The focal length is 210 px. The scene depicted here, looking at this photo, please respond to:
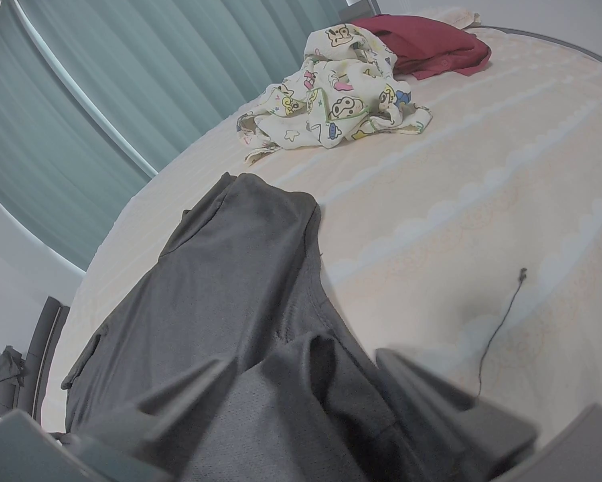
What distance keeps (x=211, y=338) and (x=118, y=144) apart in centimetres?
174.0

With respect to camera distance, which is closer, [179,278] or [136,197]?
[179,278]

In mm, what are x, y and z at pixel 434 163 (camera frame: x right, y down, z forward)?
(115, -67, 155)

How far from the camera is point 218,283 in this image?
0.180m

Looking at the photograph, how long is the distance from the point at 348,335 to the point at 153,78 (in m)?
1.673

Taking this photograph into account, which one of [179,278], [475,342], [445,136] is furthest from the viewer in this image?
[179,278]

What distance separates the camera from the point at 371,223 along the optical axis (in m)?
0.152

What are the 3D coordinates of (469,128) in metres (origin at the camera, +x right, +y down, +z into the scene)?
(0.169, -0.114, 0.159)

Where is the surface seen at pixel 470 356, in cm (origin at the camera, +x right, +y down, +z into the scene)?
(8.3, 5.5, 7.5)

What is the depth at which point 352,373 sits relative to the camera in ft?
0.307

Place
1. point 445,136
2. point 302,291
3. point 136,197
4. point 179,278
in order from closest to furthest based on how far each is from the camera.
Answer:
point 302,291 < point 445,136 < point 179,278 < point 136,197

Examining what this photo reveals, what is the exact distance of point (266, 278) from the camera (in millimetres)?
146

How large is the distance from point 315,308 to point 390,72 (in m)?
0.342

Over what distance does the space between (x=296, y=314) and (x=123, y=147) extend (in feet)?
5.818

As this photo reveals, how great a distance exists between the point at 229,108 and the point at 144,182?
0.854 meters

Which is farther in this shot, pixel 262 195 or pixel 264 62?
pixel 264 62

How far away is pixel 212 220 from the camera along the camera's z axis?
0.241 metres

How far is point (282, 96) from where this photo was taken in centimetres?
29.1

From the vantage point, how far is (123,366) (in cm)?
18.0

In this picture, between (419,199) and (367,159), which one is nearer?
(419,199)

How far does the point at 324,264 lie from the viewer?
0.493 feet

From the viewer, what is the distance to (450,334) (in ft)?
0.283

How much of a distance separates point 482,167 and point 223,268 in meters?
0.241
